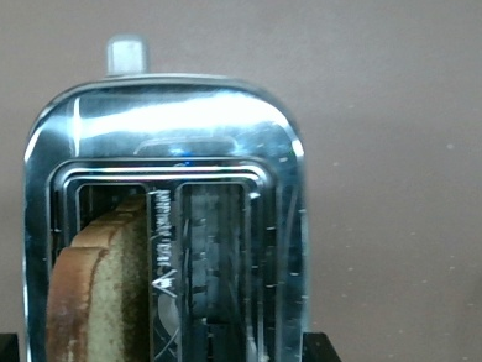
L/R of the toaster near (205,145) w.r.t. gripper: Right
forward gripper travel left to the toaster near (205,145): 8.9 centimetres
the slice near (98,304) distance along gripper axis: 6.0 centimetres
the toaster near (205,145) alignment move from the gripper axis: Right by 1.7 centimetres; up by 6.4 centimetres
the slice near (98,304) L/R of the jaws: Left
